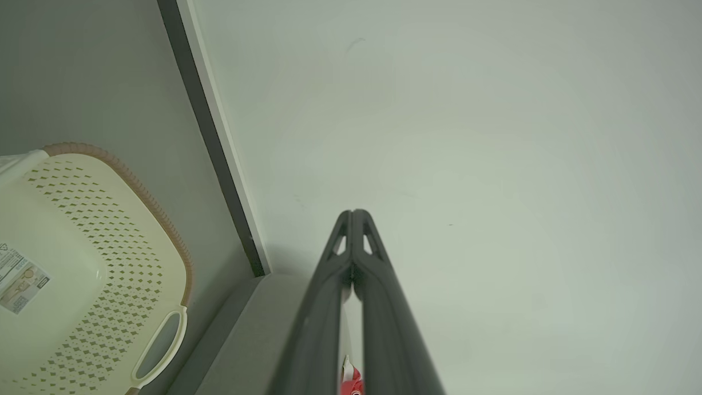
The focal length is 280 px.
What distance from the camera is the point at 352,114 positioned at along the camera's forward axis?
22.39 inches

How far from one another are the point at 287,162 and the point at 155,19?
0.36m

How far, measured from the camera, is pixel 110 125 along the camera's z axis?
0.44m

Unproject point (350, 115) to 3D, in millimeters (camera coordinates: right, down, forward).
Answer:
(-2, -166, 570)

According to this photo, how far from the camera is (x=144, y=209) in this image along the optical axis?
0.37 m

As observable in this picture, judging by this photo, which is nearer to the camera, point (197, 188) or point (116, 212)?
point (116, 212)

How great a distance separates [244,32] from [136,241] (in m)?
0.40

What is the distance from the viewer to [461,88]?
480 mm

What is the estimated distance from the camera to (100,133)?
42.6 centimetres

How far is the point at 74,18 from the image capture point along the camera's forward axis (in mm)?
370

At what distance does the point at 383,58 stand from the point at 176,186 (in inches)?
19.59

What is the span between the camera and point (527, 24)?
0.41m

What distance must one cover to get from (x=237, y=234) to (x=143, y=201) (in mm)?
479

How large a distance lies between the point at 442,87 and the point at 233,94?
1.339 ft

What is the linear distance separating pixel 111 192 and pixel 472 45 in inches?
22.12

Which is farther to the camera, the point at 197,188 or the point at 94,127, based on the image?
the point at 197,188

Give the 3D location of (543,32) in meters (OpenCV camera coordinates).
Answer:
(0.279, -0.239, 0.402)

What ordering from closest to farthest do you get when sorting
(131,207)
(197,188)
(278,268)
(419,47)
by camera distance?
(131,207) → (419,47) → (197,188) → (278,268)

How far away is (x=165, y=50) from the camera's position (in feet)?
1.76

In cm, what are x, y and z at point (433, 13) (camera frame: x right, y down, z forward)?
(12.8, -28.7, 44.0)

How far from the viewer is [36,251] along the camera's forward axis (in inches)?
13.61

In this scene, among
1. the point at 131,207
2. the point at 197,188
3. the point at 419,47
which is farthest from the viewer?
the point at 197,188

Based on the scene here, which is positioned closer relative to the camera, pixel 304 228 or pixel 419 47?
pixel 419 47
